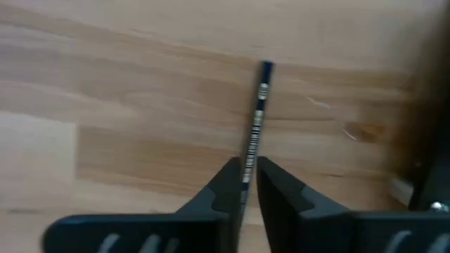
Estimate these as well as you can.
In gripper coordinates, how is the thin dark stick at (x=254, y=120) offset from the fingertips? A rough figure will do.
Answer:
4 mm to the right, then 14 mm up, then 25 mm forward
